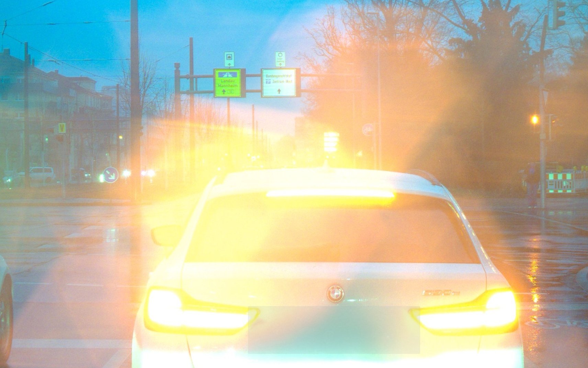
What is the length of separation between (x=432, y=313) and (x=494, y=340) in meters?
0.28

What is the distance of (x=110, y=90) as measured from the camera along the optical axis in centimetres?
4465

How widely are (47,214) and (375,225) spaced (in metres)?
40.6

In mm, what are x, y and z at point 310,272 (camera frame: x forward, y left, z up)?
(4860, -68, -363)

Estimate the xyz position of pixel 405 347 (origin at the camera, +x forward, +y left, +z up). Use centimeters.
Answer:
(491, -46, -68)

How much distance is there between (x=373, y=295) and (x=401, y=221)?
33 cm

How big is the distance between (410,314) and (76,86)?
4512 centimetres

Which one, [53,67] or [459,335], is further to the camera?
[53,67]

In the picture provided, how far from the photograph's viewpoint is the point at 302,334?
4844 mm

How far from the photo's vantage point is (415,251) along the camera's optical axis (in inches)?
193

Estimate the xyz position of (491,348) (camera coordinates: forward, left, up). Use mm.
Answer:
(4877, -818, -677)

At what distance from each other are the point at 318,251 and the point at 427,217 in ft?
1.55

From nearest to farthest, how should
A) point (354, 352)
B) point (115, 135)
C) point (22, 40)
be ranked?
point (354, 352), point (115, 135), point (22, 40)

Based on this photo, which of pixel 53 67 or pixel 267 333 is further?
pixel 53 67

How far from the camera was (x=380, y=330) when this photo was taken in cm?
480

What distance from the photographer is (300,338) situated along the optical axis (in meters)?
4.83

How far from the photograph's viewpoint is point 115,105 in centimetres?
4468

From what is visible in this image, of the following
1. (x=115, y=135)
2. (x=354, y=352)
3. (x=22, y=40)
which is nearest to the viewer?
(x=354, y=352)

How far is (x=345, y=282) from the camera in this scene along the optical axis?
4877mm

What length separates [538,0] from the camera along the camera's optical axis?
16.6m

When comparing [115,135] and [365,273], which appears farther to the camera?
[115,135]

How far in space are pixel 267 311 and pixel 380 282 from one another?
19.0 inches

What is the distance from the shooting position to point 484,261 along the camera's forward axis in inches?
195
